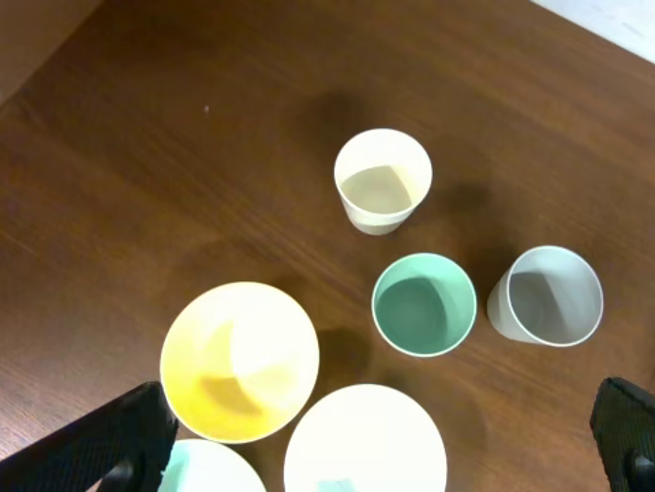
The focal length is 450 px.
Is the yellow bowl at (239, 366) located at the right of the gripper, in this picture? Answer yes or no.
No.

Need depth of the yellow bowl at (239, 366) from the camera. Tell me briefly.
Maybe 382 mm.

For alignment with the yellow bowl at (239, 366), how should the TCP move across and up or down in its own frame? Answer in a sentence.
Move the gripper 127 mm left and 189 mm down.

